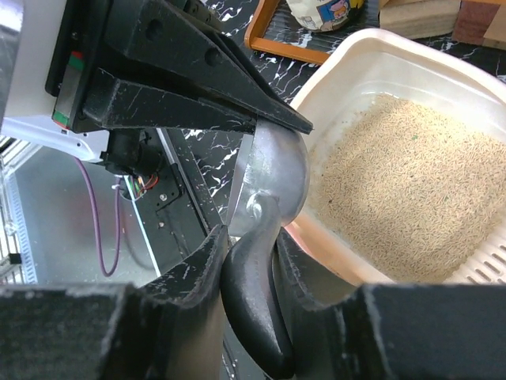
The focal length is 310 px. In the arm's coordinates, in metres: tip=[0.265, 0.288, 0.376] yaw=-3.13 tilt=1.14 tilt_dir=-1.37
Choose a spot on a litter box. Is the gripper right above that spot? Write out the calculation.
Litter box: pixel (375, 62)
Spot straight below the gripper: (330, 251)
Offset right in the picture ≈ 0.069 m
Offset up in the picture ≈ 0.269 m
Picture right, in the arm's axes = (cos(yaw), sin(yaw)) = (cos(-3.13), sin(-3.13)) = (-1.000, -0.012)
Picture up, in the arm's axes = (-sin(yaw), cos(yaw)) = (0.012, -1.000)
Move = offset right × picture right + offset up × picture up = 0.069 × (-1.000, -0.012) + 0.269 × (0.012, -1.000) = (-0.066, -0.270) m
Goal = tip + move = (0.265, 0.288) + (-0.066, -0.270) = (0.199, 0.018) m
Length of the move = √((-0.066)² + (-0.270)²) = 0.278 m
Lined up (within 0.02 m)? 0.278 ≥ 0.02, so no
